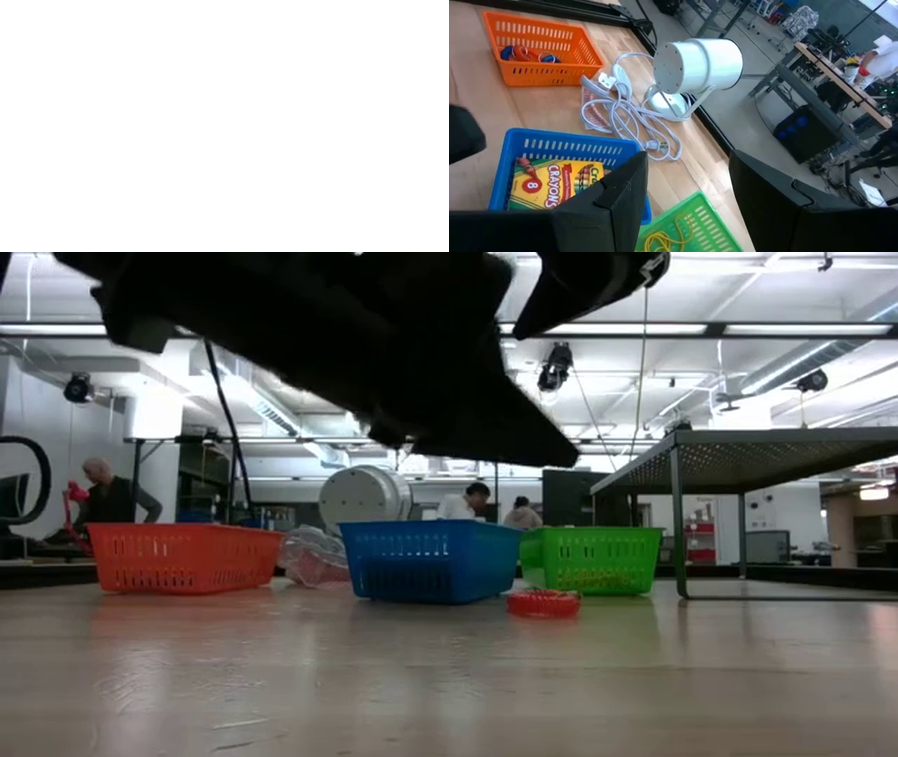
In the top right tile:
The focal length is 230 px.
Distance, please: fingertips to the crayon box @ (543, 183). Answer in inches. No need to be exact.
~8 inches
